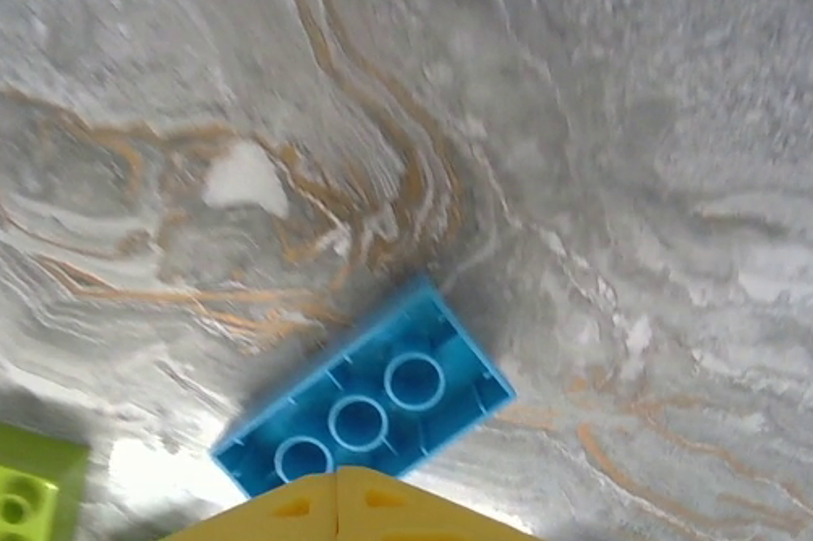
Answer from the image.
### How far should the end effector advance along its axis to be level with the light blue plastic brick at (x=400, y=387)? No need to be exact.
Looking down the gripper's axis, the fingertips are behind the light blue plastic brick at (x=400, y=387) by 46 mm.

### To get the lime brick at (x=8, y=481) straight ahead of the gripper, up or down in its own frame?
For pointing at the lime brick at (x=8, y=481), the required vertical shift in the tool frame is down.

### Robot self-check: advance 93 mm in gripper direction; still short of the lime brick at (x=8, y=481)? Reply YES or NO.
NO

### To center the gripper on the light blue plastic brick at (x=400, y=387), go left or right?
Relative to the end effector, the light blue plastic brick at (x=400, y=387) falls on the right.

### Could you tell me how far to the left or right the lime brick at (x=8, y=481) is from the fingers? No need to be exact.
Measured left/right from the fingertips, the lime brick at (x=8, y=481) sits 81 mm left.

